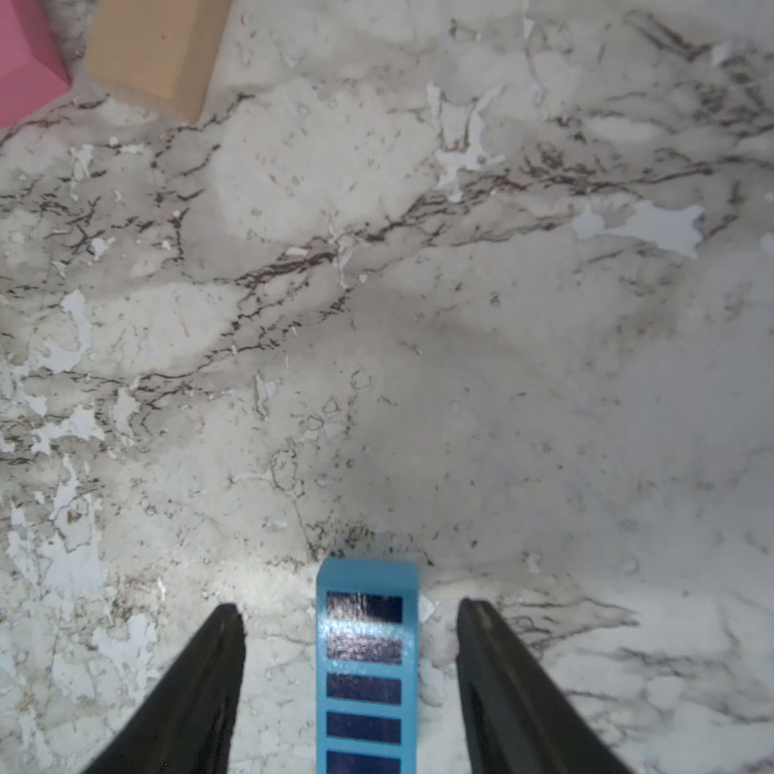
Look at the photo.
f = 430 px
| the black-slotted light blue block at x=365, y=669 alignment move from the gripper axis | right: 0.2 in and down: 1.0 in |
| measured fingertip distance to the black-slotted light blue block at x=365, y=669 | 1.1 in |
